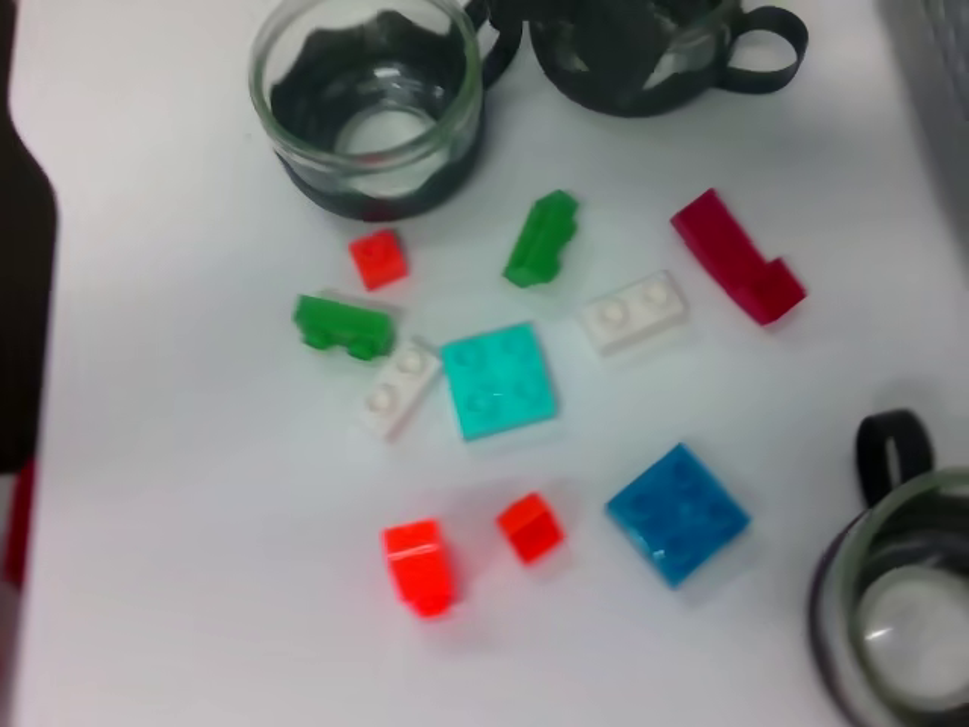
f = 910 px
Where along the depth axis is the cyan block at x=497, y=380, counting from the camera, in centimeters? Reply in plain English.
The picture puts the cyan block at x=497, y=380 at a depth of 29.9 centimeters.
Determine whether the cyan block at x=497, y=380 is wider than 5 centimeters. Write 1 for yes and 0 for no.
0
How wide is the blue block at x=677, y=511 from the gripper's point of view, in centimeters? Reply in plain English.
The width across the blue block at x=677, y=511 works out to 3.2 centimeters.
